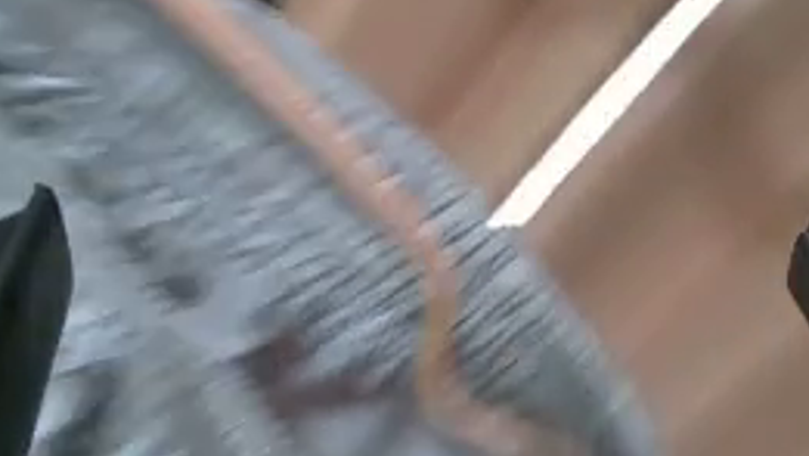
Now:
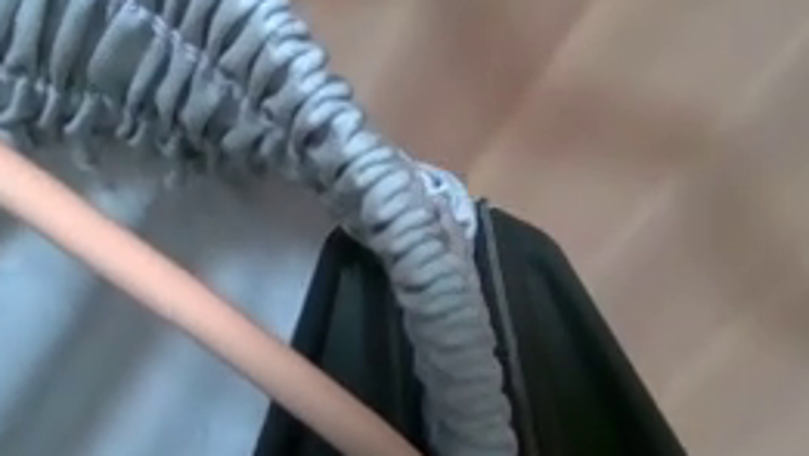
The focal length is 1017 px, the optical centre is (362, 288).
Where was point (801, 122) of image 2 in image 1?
out of view
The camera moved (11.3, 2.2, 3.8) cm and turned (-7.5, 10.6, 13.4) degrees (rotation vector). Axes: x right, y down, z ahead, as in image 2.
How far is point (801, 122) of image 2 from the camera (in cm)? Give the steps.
In image 1: out of view, so can't triangulate
Depth by eye ≈ 59.7 cm
